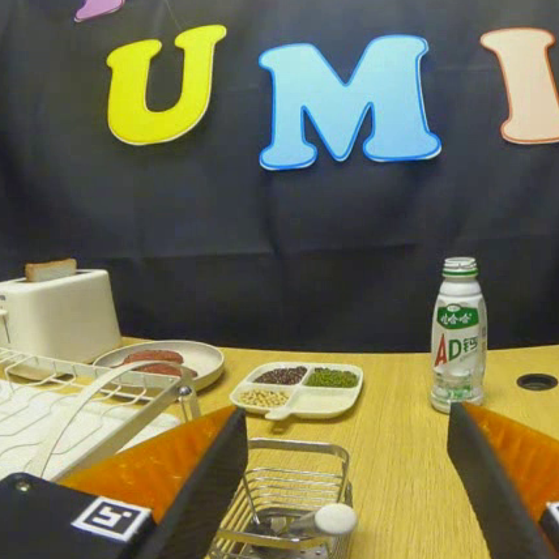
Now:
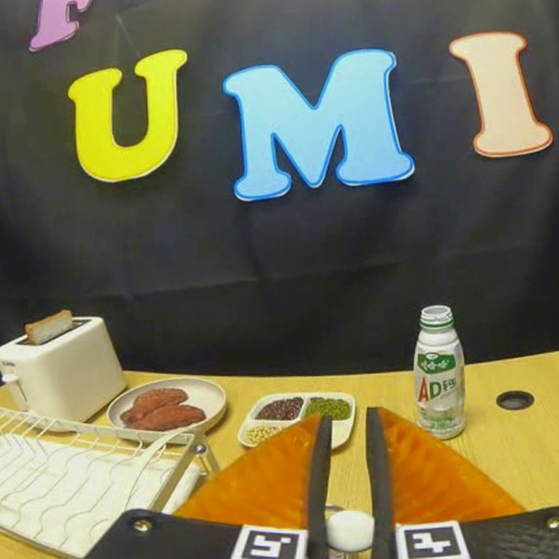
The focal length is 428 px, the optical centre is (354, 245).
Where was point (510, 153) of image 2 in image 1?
[536, 141]
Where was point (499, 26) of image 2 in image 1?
[529, 23]
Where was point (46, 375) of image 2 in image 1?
[35, 312]
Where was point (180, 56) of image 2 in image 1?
[220, 31]
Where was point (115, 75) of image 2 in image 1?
[155, 45]
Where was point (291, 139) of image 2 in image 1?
[321, 113]
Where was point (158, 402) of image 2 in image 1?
[150, 361]
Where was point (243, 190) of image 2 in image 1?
[268, 158]
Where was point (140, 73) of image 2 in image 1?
[179, 45]
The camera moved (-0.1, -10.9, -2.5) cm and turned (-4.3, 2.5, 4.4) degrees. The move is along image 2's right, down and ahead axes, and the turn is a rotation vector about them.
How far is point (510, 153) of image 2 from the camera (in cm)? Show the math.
Same point in image 1: (536, 141)
Lens distortion: too large to triangulate
Estimated depth ≈ 76.5 cm
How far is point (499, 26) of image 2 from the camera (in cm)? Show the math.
Same point in image 1: (529, 23)
Lens distortion: too large to triangulate
Estimated depth ≈ 73.7 cm
